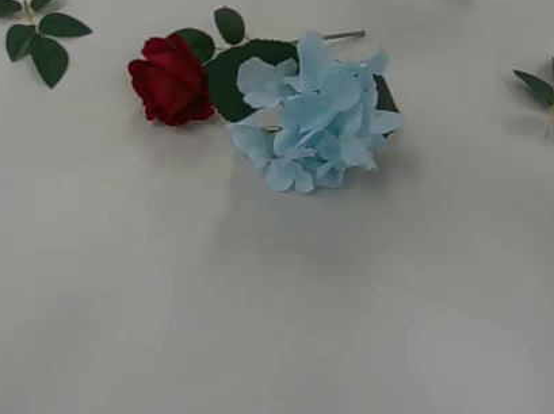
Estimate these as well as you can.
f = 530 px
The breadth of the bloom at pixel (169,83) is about 7 centimetres.
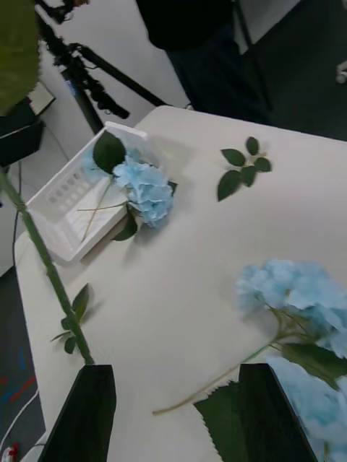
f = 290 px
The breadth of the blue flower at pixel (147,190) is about 9 centimetres.
